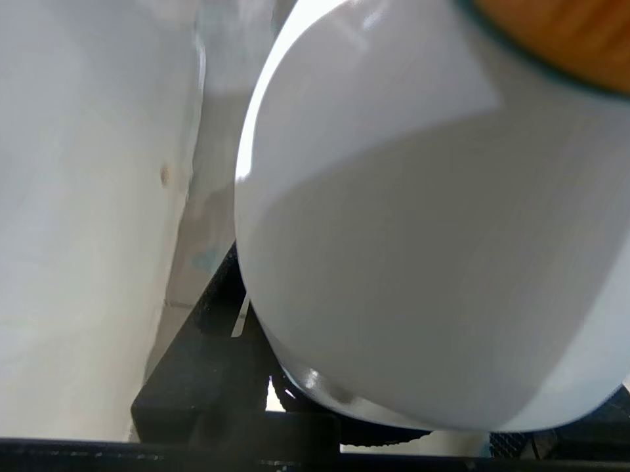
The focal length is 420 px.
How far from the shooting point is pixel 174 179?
349 millimetres

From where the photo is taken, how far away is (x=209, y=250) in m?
0.340

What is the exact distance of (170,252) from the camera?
0.343 m

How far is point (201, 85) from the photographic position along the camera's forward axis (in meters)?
0.379

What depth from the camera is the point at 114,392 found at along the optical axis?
30.3 centimetres

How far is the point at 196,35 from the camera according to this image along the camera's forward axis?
37.2 cm

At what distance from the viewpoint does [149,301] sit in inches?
12.50

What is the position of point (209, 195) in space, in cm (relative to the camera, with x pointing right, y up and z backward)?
(-8.6, 3.3, -34.9)

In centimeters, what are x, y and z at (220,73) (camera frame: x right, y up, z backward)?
(-8.2, 14.3, -37.2)

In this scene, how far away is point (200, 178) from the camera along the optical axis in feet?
1.157

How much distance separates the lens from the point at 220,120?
36.3 centimetres
